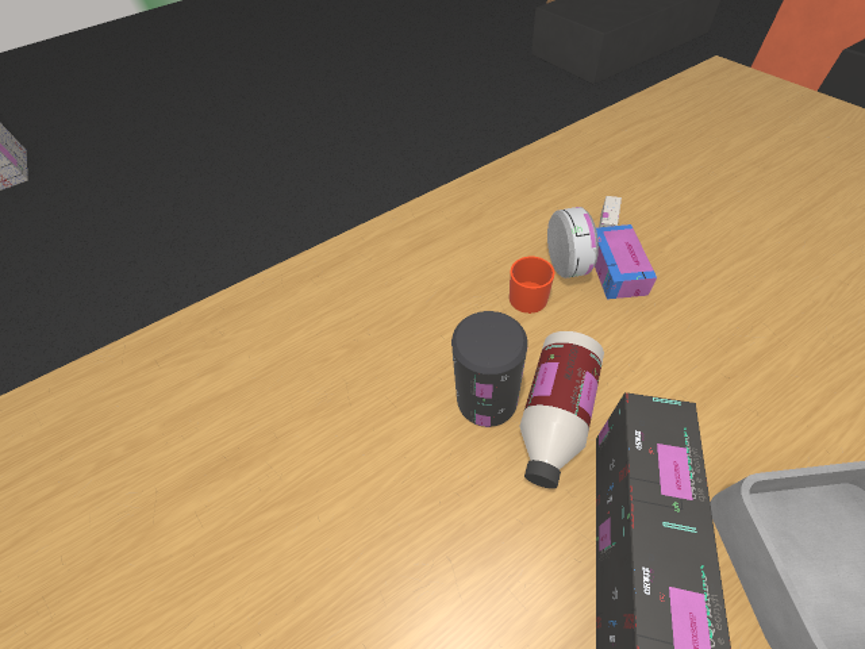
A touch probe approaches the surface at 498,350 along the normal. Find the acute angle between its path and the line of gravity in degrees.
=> 0 degrees.
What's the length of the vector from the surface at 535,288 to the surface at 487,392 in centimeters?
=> 17 centimetres.
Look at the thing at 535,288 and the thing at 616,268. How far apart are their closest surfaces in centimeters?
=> 7 centimetres.
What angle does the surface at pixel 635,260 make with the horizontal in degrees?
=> 0 degrees.
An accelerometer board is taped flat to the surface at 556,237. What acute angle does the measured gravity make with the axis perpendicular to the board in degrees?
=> 90 degrees.
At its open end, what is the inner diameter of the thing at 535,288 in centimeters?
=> 5 centimetres.
